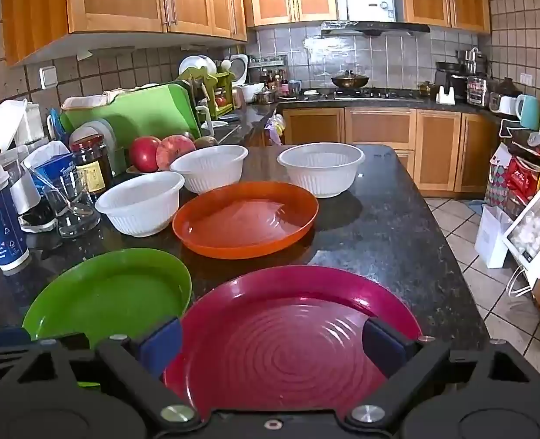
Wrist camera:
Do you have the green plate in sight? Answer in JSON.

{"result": true}

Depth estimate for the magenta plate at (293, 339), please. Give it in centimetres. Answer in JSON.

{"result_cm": 23.9}

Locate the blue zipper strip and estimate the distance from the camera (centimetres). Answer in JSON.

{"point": null, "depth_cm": null}

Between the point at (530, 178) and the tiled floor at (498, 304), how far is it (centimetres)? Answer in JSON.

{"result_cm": 82.8}

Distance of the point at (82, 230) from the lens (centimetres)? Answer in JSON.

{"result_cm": 45.3}

